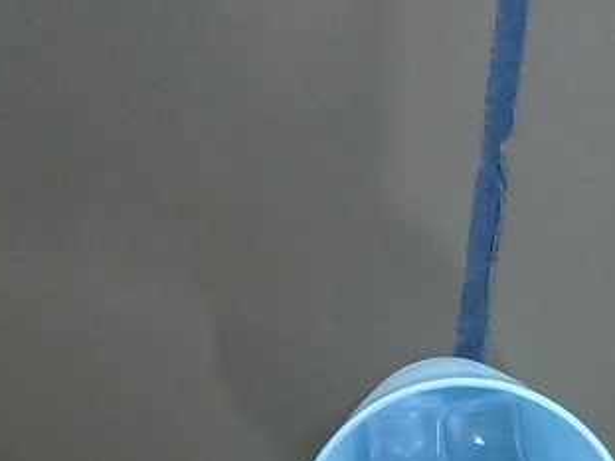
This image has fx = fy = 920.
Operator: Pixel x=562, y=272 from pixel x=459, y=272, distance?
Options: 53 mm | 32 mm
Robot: 32 mm
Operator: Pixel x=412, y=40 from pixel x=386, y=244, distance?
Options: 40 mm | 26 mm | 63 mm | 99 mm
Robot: 63 mm
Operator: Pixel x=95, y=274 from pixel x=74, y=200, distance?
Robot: 23 mm
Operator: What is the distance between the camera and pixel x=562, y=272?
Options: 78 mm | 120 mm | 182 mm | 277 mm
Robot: 277 mm
